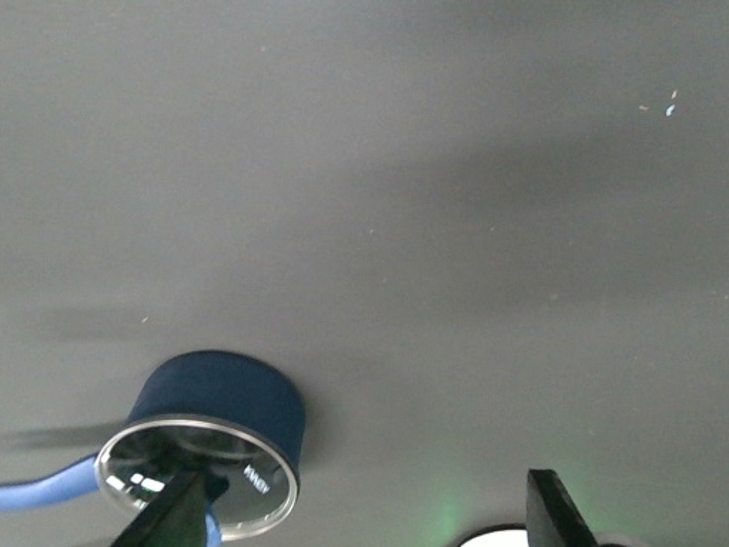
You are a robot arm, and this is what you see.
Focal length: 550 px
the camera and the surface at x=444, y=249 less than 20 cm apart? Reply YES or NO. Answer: NO
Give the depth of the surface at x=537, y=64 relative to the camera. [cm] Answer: I'd estimate 36 cm.
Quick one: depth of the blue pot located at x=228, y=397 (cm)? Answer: It's 47 cm away.
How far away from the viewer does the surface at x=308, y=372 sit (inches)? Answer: Somewhere near 21 in.
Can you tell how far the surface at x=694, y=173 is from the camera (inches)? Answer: The surface at x=694, y=173 sits about 15 in away.
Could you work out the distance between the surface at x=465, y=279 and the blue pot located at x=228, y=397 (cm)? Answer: Estimated: 22 cm.
